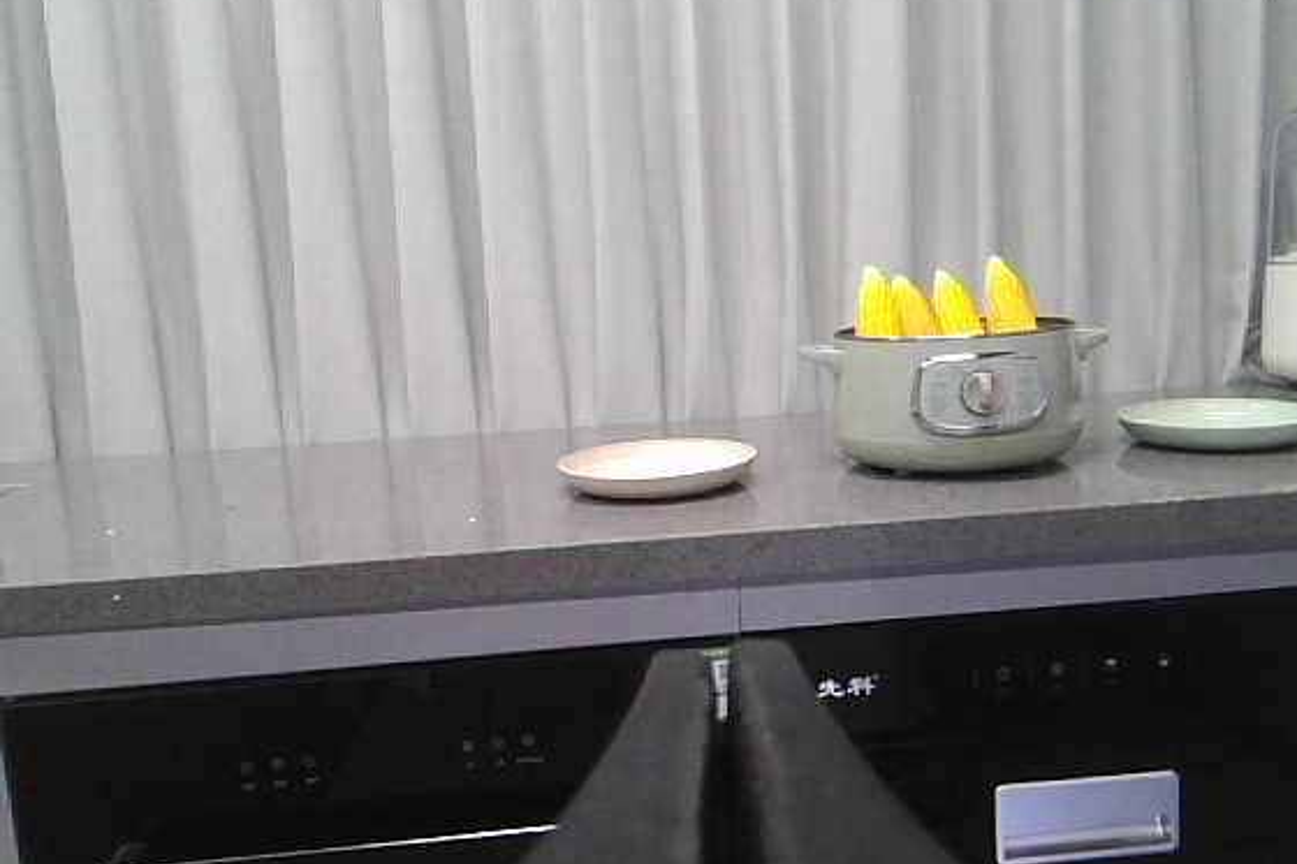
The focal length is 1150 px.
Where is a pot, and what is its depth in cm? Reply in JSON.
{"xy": [955, 401], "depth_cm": 102.8}
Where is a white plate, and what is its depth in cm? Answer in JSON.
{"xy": [614, 482], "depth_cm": 103.9}
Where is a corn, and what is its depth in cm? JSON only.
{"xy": [950, 297], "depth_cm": 121.1}
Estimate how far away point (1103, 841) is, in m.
1.007
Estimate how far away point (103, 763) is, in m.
0.912
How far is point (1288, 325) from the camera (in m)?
1.474
